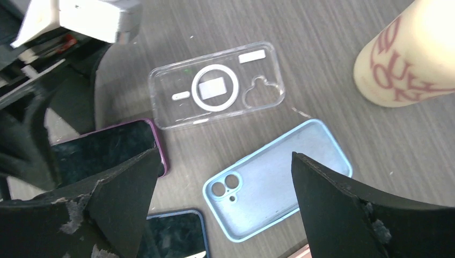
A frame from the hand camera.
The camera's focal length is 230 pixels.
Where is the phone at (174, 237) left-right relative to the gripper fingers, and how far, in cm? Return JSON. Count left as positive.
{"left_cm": 6}
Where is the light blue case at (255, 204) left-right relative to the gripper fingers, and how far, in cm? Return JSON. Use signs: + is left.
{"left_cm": -3}
